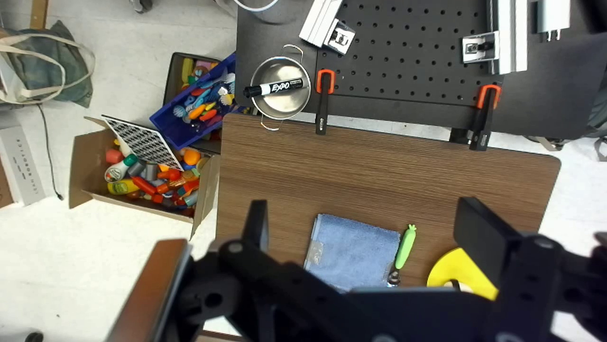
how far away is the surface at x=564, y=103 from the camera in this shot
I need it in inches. 23.8 in
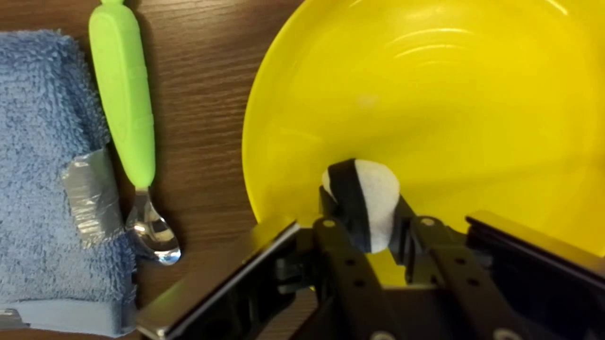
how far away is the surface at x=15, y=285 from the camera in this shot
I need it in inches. 7.7 in
